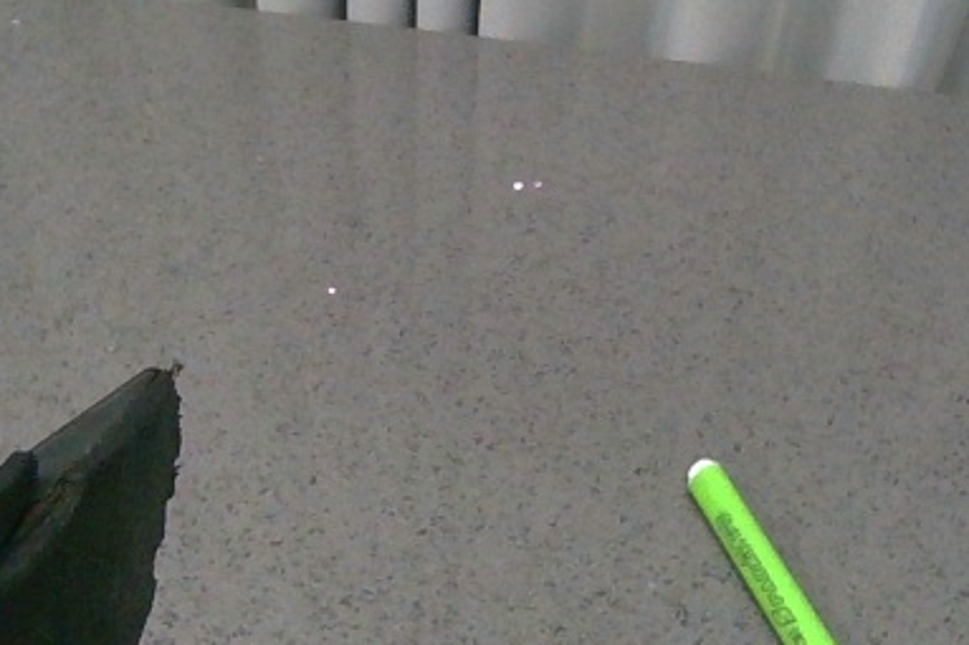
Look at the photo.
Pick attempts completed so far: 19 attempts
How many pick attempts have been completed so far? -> So far, 19 pick attempts have been completed.
need to line the fingers up with the green marker @ [790, 618], which way, left or right? Answer in JSON. -> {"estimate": "right"}
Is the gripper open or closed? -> Can't tell, only one jaw shows
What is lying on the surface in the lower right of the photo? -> A bright green marker is lying on the speckled grey surface.
Seen from my wrist camera, is the green marker @ [790, 618] above or below my line, and how far in cm? Answer in JSON. Use signs: + is down. -> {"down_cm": 22}
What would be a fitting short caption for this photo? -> Green marker on a speckled grey surface
